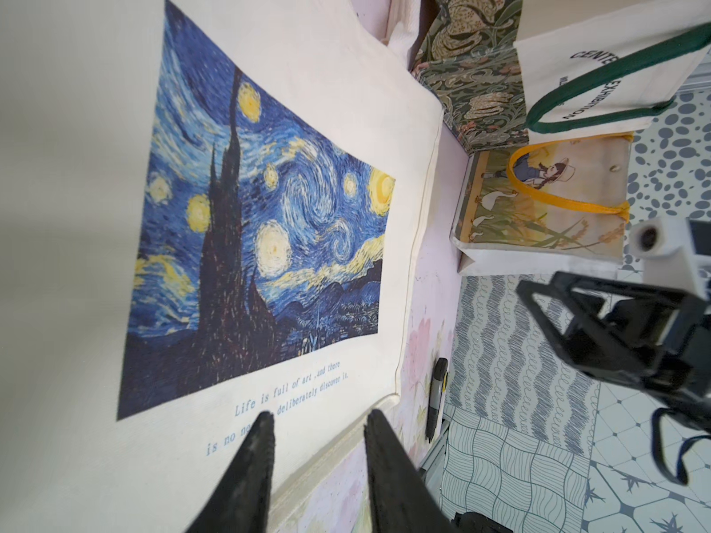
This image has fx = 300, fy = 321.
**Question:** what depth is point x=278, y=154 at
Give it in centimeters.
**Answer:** roughly 16.4 cm

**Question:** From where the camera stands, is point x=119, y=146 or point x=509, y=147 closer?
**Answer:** point x=119, y=146

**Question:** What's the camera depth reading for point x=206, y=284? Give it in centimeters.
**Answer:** roughly 12.8 cm

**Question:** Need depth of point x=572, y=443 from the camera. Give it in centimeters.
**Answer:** roughly 67.0 cm

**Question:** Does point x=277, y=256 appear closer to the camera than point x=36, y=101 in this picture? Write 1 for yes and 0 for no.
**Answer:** 0

